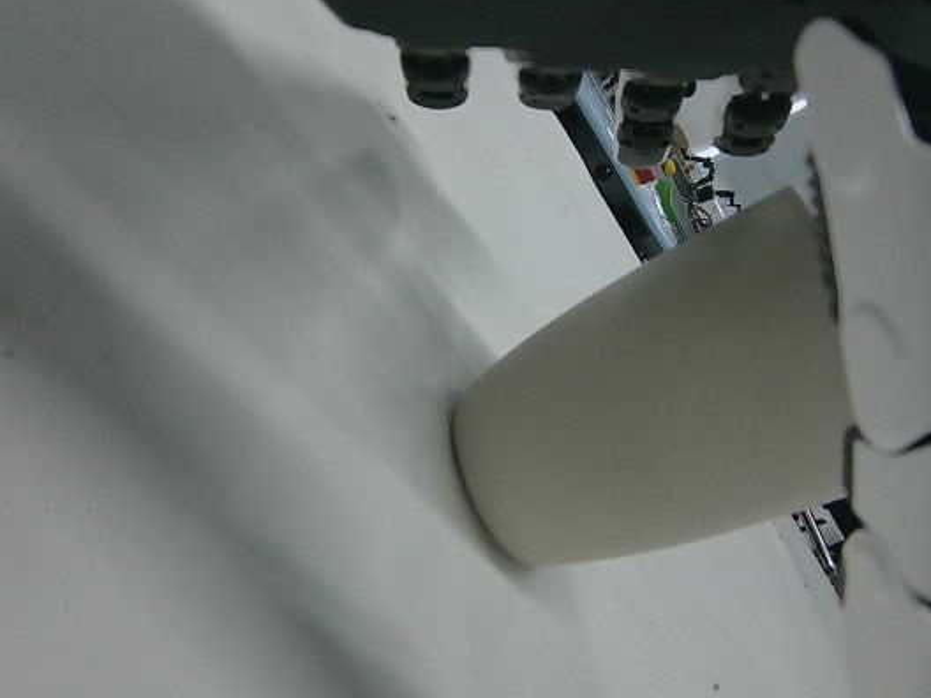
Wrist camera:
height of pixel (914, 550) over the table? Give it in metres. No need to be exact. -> 0.09 meters.
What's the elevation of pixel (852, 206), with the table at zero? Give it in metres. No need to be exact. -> 0.10 meters.
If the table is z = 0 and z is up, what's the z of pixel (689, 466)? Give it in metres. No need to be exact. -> 0.06 meters.
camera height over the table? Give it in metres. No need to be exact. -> 0.09 meters.
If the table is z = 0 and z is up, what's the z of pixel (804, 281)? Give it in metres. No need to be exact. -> 0.10 meters.
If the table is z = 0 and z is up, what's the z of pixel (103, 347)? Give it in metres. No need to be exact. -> 0.00 meters.
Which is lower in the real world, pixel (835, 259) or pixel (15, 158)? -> Pixel (15, 158).
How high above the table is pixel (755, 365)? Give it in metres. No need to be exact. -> 0.08 meters.
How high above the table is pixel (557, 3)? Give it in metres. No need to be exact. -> 0.08 meters.
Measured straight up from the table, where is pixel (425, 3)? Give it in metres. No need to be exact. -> 0.07 meters.
